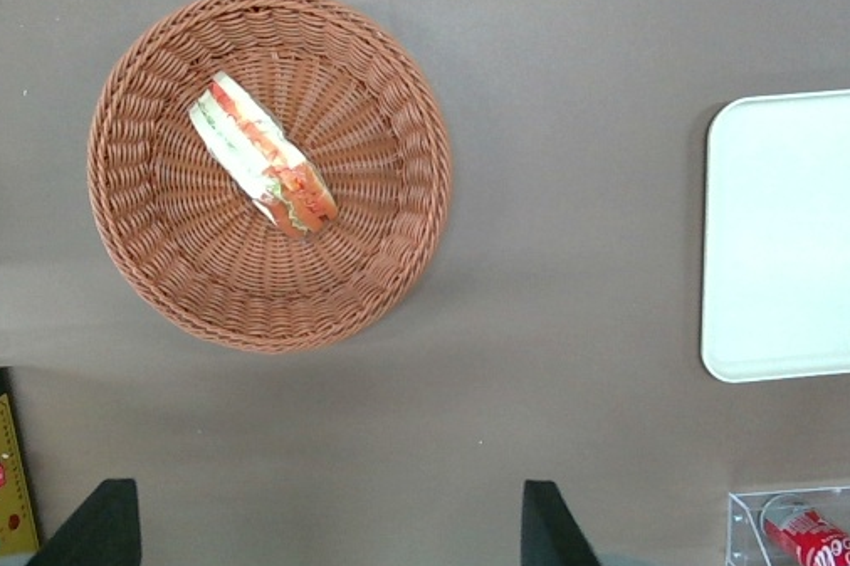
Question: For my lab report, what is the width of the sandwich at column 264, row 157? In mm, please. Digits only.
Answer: 49

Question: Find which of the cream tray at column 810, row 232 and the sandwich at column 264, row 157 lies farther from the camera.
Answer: cream tray

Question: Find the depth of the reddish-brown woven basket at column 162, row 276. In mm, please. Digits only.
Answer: 558

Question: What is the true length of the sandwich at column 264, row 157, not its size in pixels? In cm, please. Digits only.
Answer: 14.5

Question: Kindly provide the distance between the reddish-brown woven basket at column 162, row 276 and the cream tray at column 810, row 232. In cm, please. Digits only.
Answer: 58.9

